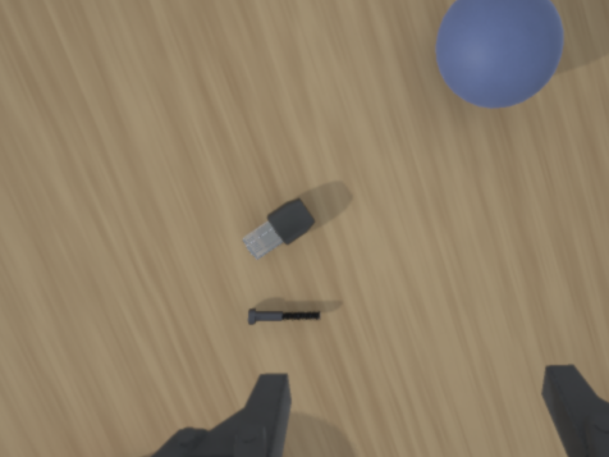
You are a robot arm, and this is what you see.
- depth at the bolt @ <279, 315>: 9.3 inches.
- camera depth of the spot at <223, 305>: 9.5 inches.
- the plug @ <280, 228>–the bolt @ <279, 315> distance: 1.7 inches.
